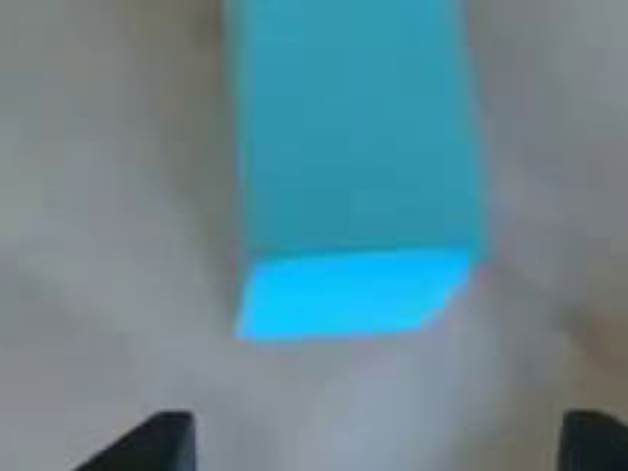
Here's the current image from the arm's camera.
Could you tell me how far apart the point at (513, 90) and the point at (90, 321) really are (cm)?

7.4 cm

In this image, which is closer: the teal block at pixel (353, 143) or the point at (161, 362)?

the teal block at pixel (353, 143)

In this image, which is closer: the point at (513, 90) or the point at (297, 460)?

the point at (513, 90)

